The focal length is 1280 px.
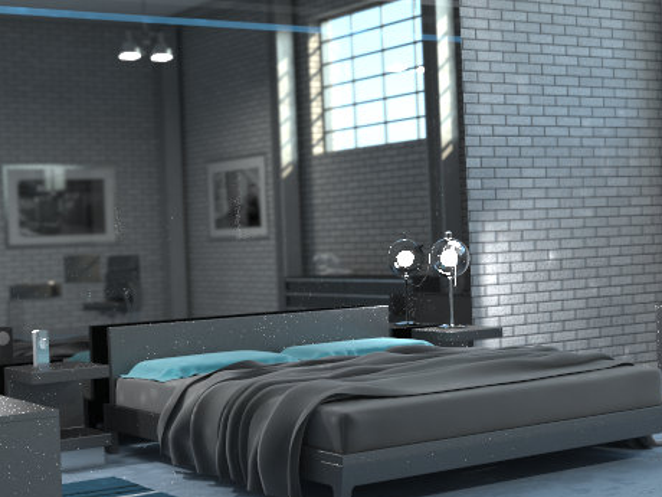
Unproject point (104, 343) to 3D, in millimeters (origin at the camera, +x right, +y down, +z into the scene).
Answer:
(-1226, 513, 6900)

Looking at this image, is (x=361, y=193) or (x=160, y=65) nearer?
(x=160, y=65)

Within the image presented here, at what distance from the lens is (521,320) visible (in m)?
8.77

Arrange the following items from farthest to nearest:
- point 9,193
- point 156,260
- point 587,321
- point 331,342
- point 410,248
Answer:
1. point 587,321
2. point 410,248
3. point 331,342
4. point 156,260
5. point 9,193

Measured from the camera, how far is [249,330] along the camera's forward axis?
7236mm

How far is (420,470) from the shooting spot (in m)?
5.12

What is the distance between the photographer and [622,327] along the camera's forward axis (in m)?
9.31

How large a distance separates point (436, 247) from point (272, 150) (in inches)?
47.4

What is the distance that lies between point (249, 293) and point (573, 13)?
3374 mm

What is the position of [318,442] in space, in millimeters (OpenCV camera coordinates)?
(-49, 776, 5113)

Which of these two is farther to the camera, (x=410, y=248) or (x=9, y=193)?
(x=410, y=248)

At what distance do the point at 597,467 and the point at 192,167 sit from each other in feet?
9.28

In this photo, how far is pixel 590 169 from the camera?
915cm

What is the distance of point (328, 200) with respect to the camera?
772 cm

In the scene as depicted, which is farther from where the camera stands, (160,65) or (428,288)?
(428,288)

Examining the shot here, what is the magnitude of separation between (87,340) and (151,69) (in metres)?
1.54

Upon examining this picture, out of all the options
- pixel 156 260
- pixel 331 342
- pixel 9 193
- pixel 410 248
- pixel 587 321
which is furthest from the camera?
pixel 587 321

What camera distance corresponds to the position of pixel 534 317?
8.84m

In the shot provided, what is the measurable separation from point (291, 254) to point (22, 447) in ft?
14.4

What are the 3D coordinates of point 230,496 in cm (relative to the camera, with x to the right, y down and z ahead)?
(-43, 107, 551)

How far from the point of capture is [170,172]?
7134 mm

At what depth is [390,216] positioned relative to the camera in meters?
7.98

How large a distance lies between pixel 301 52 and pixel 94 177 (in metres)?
1.55
